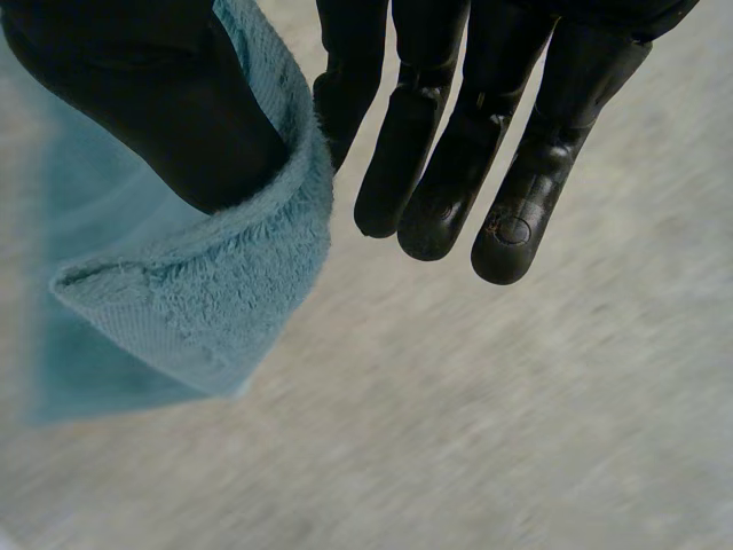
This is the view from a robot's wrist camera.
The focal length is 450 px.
[request] In this picture, how far from the camera is the point at (68, 187), in mm? Tell me briefly.
[reply] 522 mm or so.
[request] In this picture, how far from the camera is the point at (344, 325), in mm? Tell me briefly.
[reply] 604 mm or so.
[request] In this picture, how far from the camera is the point at (542, 329), in mm? Tell me briefly.
[reply] 660 mm or so.
[request] In this picture, how far from the camera is the point at (44, 210), in mm? Tell me briefly.
[reply] 521 mm or so.
[request] In this picture, how far from the camera is the point at (115, 465), in mm? Tell me briefly.
[reply] 550 mm or so.
